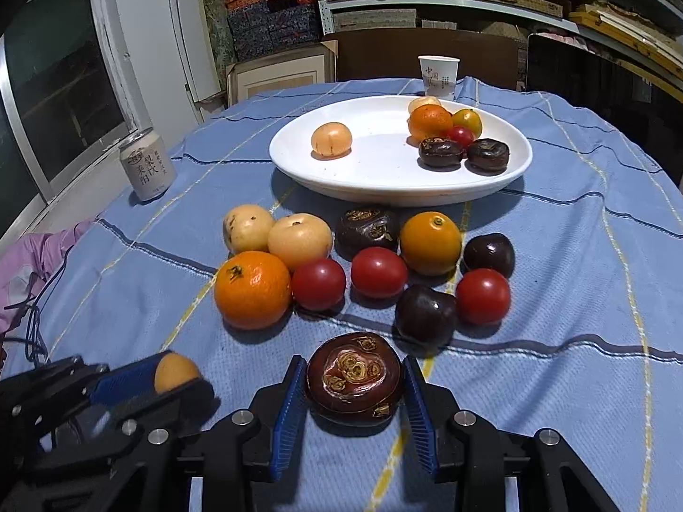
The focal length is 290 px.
The yellow-orange tomato at (430, 239) and the plate at (380, 171): distance in metres?
approx. 0.122 m
0.016 m wide hole, the yellow-orange tomato at (430, 239) pass or not
True or false?
false
I need to know which of the pale round fruit at (302, 237) and the paper cup at (438, 71) is farther from the camera.
the paper cup
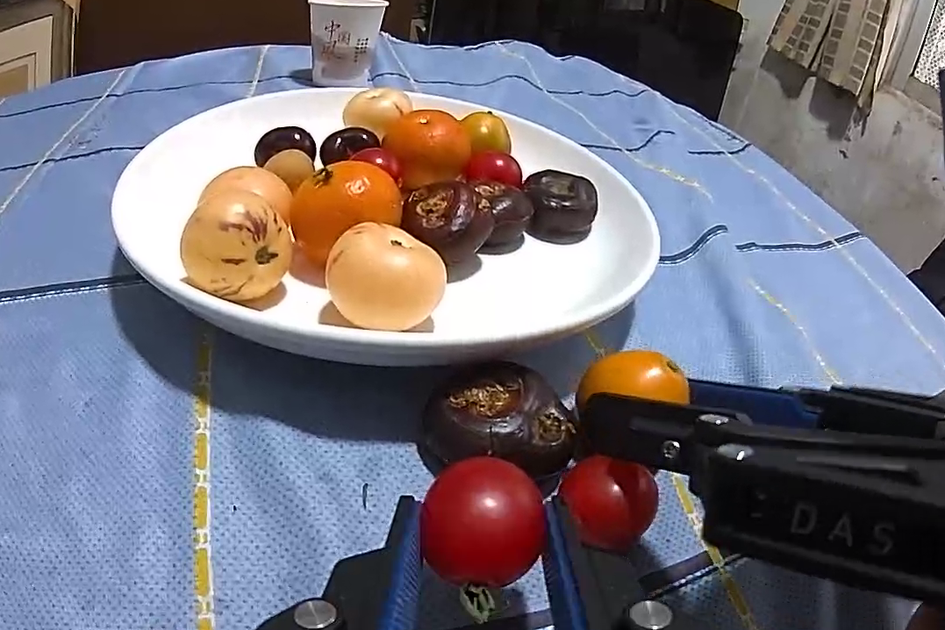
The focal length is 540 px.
The white plate at (543, 291) and the red tomato at (480, 517): distance in metres?
approx. 0.141 m
I need to know which of the white paper cup at (344, 22) and the red tomato at (480, 517) is farther from the camera.
the white paper cup
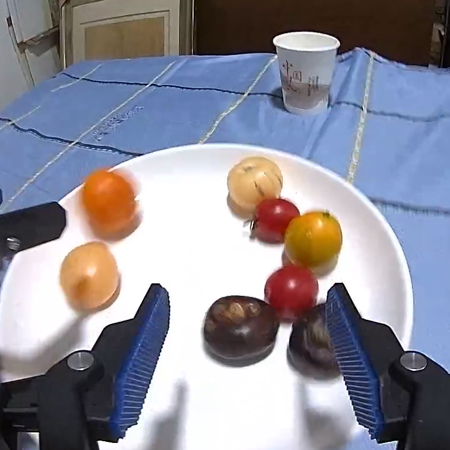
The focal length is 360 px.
The yellow-orange tomato at (108, 196) and the dark brown fruit at (242, 326): distance in metres?
approx. 0.133 m
I need to know which of the paper cup at (304, 53) and the dark brown fruit at (242, 326) is farther from the camera.
the paper cup
